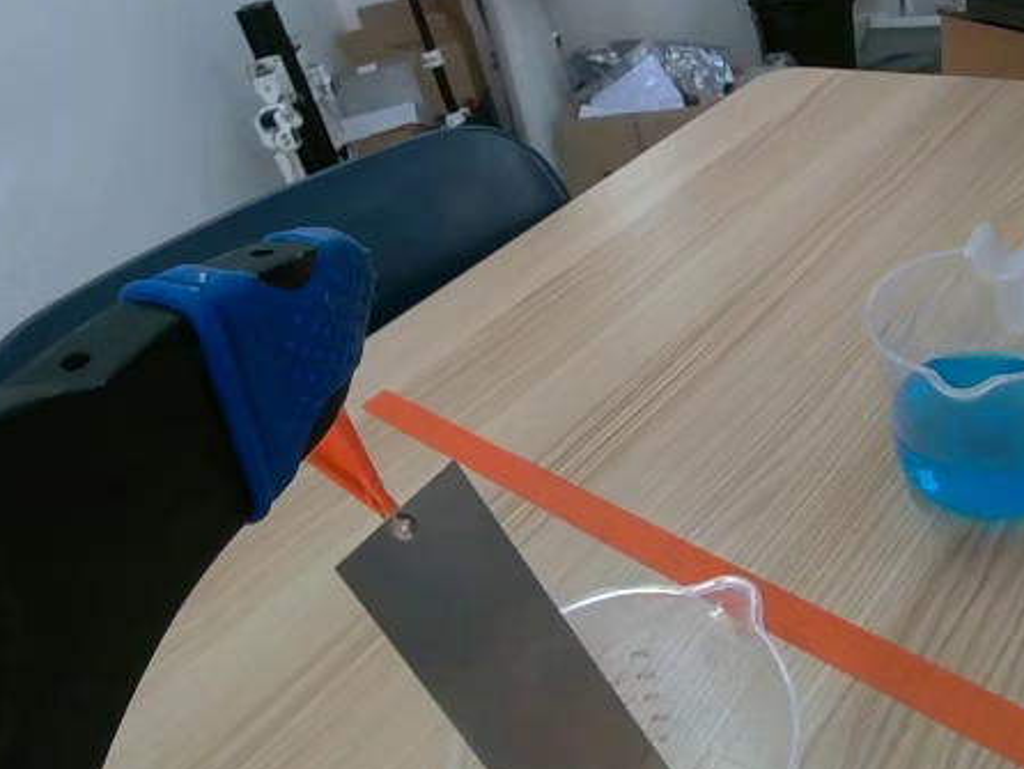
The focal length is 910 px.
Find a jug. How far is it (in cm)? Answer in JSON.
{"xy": [979, 327], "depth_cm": 40.9}
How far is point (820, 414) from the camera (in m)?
0.451
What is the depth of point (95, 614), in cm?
7.4
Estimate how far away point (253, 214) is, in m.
0.660
